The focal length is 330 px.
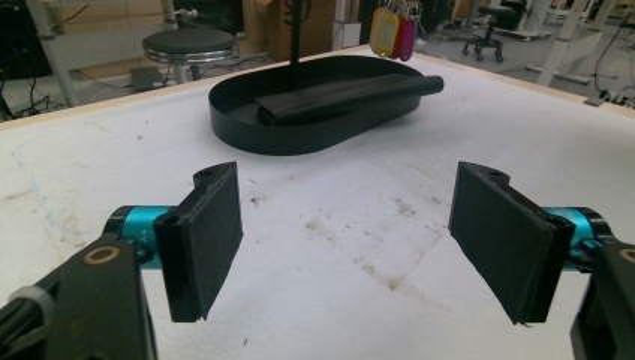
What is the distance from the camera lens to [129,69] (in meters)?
2.137

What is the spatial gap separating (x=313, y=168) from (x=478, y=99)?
0.303 m

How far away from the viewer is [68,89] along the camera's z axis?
146.3 centimetres

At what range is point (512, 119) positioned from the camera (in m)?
0.408

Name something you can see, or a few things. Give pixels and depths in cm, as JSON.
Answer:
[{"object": "tray", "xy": [247, 131], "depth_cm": 29.4}, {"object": "tags", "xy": [393, 35], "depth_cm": 37.5}, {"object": "pouch", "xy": [337, 96], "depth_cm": 31.7}]

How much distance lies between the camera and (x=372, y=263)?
0.208m

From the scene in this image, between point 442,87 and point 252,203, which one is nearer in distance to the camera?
point 252,203

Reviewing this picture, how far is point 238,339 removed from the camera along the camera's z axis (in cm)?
16.3

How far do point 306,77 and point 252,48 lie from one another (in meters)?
2.511

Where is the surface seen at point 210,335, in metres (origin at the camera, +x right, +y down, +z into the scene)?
(-0.054, 0.078, 0.164)

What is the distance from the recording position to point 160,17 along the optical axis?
181.2cm

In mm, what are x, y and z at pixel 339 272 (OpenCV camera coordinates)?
(13, 57, 200)

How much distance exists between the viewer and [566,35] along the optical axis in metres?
2.173

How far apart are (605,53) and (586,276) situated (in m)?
3.630

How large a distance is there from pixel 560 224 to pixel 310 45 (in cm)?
261.7

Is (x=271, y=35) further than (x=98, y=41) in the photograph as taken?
Yes

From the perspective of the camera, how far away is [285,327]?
0.169 metres

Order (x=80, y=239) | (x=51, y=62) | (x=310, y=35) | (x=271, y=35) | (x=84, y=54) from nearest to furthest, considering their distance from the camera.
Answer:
(x=80, y=239), (x=51, y=62), (x=84, y=54), (x=310, y=35), (x=271, y=35)
